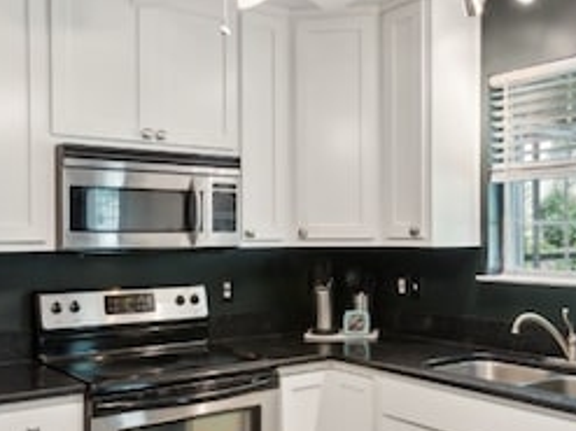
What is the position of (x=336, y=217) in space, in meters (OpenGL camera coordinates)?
(0.23, -0.02, -3.35)

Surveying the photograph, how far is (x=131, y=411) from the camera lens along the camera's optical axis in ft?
8.12

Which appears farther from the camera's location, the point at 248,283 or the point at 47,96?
the point at 248,283

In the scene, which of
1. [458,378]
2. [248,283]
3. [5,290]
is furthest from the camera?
[248,283]

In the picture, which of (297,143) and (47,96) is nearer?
(47,96)

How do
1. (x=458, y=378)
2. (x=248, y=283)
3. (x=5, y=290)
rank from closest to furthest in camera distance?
(x=458, y=378), (x=5, y=290), (x=248, y=283)

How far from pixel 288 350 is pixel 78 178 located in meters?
1.13

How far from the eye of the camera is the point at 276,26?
339 centimetres

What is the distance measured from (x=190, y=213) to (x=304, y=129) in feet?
2.38

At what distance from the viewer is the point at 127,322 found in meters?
3.12

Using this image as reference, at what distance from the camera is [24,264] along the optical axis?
2962 mm

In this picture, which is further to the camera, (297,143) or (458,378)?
(297,143)

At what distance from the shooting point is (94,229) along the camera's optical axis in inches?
111

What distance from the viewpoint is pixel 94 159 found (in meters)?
2.82

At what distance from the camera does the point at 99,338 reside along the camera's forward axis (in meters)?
3.03

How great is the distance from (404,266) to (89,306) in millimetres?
1520

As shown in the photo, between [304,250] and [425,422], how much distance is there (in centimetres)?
138

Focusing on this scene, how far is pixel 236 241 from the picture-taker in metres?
3.20

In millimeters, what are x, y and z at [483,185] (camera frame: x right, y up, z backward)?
(883, 132, -3250)

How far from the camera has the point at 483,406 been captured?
2.37 metres

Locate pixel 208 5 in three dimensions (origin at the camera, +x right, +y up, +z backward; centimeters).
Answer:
(-34, 90, -318)

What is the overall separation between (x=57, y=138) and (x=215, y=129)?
69 cm

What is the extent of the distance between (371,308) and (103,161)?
1.60m
